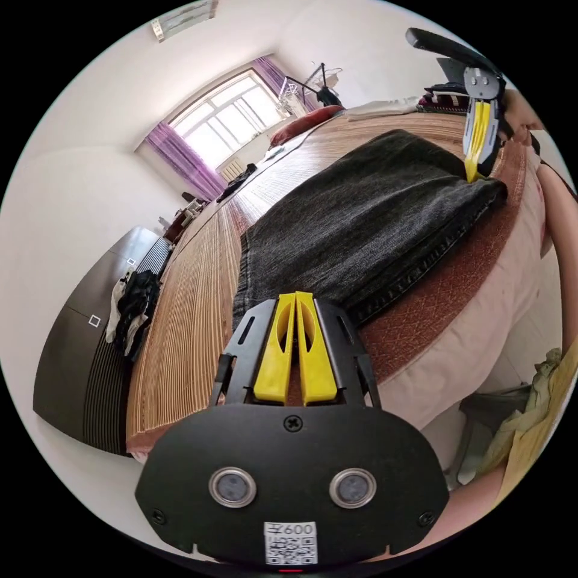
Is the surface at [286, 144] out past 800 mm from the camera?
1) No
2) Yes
2
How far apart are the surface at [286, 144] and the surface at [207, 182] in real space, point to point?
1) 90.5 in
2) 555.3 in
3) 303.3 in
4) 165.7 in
4
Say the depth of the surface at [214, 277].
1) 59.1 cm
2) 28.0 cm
1
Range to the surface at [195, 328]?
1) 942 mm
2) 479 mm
2
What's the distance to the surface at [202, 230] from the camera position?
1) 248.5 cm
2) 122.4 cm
2
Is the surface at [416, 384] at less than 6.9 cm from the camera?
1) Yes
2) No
2
